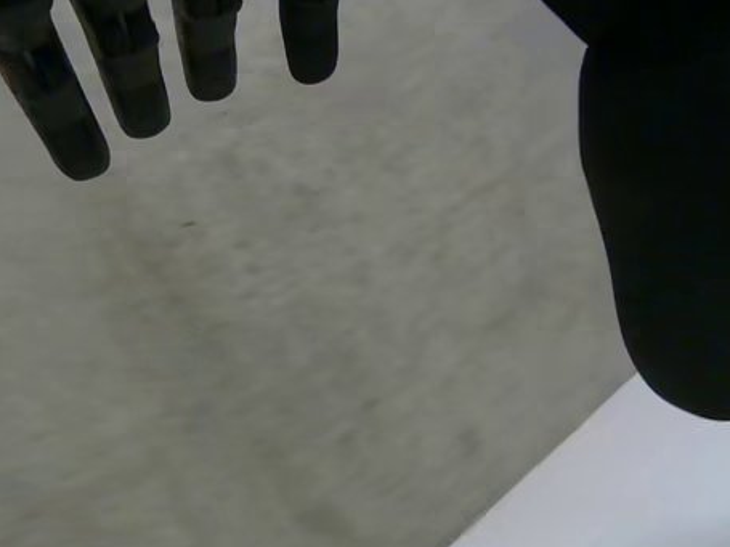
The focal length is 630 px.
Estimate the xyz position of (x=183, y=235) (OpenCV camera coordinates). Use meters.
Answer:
(-0.182, -0.038, 0.626)

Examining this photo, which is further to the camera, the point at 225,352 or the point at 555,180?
the point at 555,180

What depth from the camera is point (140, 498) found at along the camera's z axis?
1.782ft

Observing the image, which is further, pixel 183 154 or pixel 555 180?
pixel 555 180

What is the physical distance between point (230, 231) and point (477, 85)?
39.2 cm

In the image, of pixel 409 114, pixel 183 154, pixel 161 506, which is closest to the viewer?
pixel 161 506

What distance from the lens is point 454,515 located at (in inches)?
25.88

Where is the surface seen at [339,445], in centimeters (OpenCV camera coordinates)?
(-2.7, 17.4, 63.0)

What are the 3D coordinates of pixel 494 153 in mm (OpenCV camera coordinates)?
(162, -151, 813)

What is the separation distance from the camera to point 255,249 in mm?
652

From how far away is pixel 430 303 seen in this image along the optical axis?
71.7 centimetres

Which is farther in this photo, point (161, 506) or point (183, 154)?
point (183, 154)

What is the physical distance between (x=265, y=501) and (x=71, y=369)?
21.7cm

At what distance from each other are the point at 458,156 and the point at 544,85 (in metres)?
0.19

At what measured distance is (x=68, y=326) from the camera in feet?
1.83

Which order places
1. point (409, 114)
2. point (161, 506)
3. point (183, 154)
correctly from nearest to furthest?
point (161, 506) < point (183, 154) < point (409, 114)

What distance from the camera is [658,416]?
64.6 centimetres

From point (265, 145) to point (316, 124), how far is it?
0.07 meters

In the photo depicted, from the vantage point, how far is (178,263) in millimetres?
616

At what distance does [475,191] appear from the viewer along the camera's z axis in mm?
785

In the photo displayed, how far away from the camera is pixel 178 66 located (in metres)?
0.67

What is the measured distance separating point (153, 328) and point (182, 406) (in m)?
0.08

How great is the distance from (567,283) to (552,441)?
200 mm
